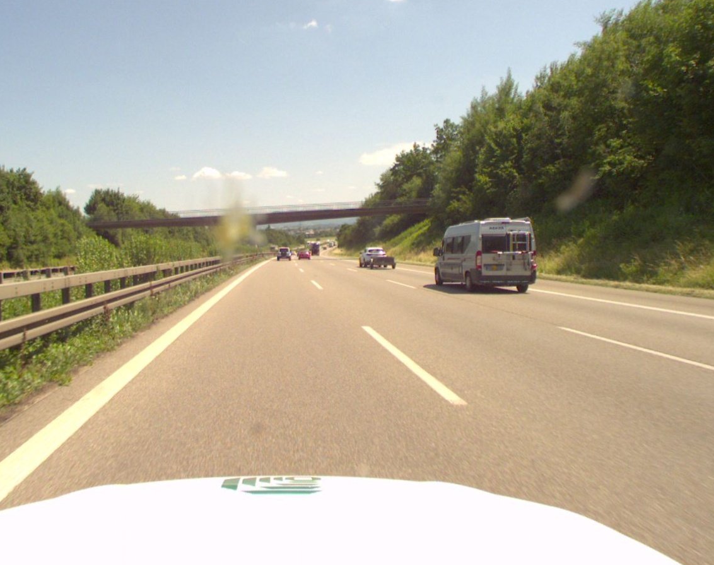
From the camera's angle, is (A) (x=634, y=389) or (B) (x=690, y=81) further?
(B) (x=690, y=81)

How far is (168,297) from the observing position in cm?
1634

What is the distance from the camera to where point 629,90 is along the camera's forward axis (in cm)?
4034

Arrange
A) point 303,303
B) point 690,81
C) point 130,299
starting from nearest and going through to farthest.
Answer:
point 130,299, point 303,303, point 690,81

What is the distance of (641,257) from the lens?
28.3 metres

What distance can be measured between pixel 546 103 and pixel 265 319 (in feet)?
178

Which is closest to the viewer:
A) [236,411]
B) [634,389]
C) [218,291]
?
[236,411]

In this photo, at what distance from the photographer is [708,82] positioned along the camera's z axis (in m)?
29.7

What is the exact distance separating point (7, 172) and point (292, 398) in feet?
220

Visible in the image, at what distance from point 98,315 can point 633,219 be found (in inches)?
1179

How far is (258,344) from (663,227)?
87.6 ft

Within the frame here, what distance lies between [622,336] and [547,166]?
41.2m

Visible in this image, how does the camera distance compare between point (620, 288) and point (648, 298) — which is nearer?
point (648, 298)

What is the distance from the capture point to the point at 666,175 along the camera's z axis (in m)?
38.4

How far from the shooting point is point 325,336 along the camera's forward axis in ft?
34.6

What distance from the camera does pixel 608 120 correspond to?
4135 centimetres

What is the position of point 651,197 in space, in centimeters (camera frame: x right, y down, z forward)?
(1587, -475, 3676)

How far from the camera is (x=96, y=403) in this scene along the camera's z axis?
574cm

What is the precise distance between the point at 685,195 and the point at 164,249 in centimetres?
2467

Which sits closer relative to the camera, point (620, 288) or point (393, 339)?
point (393, 339)

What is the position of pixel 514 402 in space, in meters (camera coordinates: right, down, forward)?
(1.45, 1.13, 6.33)

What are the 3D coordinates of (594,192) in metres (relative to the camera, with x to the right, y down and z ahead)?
(15.44, -6.11, 43.99)

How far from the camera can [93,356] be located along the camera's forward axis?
804 cm
